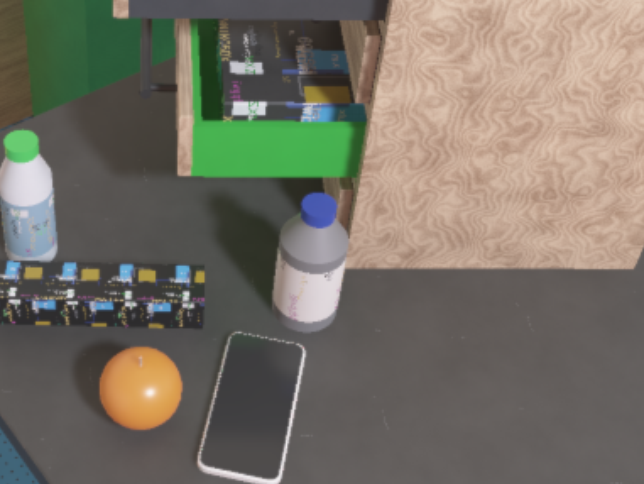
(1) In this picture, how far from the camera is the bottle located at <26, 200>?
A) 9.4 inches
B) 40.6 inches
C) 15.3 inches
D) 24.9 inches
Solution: B) 40.6 inches
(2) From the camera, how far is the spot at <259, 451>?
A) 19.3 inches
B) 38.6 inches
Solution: B) 38.6 inches
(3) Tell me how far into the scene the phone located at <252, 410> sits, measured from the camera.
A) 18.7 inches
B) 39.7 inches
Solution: B) 39.7 inches
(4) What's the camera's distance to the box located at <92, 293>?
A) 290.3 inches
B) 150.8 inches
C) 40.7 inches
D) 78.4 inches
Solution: C) 40.7 inches
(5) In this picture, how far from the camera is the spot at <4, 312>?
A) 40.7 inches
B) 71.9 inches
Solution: A) 40.7 inches
